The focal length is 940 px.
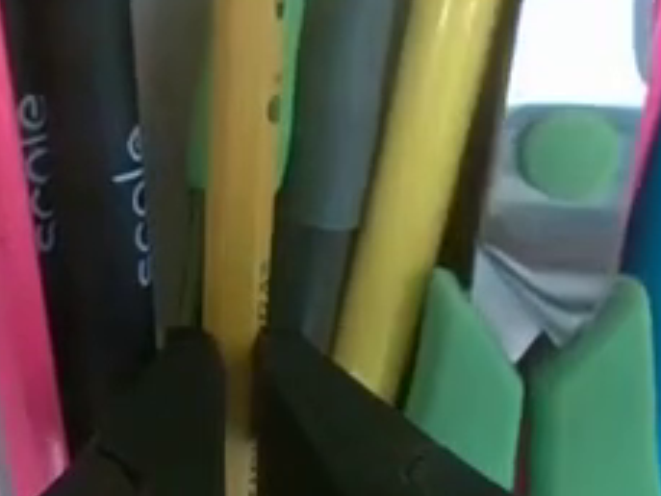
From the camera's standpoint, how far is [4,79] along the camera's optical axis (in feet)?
0.325

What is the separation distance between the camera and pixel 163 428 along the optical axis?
78 millimetres

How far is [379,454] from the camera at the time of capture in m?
0.077

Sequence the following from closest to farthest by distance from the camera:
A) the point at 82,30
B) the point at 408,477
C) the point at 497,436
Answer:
the point at 408,477, the point at 82,30, the point at 497,436

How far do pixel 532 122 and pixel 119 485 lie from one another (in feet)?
0.218

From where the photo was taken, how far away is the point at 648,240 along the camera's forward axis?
129mm

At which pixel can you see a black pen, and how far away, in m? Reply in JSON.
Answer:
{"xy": [73, 56], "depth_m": 0.100}

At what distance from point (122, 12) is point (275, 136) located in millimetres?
22

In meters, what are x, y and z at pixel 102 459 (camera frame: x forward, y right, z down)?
(0.072, -0.018, 0.017)

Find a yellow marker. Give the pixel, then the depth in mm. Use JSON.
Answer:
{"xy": [454, 24], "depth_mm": 108}

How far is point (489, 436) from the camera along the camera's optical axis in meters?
0.120

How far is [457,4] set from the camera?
10.8 centimetres

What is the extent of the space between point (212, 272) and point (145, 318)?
0.033ft

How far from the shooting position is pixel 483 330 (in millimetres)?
119

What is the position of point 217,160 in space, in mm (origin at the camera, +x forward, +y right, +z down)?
(105, -13, -10)

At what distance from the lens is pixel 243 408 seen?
8.9 cm

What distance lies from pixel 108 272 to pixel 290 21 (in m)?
0.035

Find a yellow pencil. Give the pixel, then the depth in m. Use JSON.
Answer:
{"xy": [255, 24], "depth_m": 0.101}

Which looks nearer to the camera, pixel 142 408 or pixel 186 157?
pixel 142 408

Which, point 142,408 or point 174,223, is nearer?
point 142,408
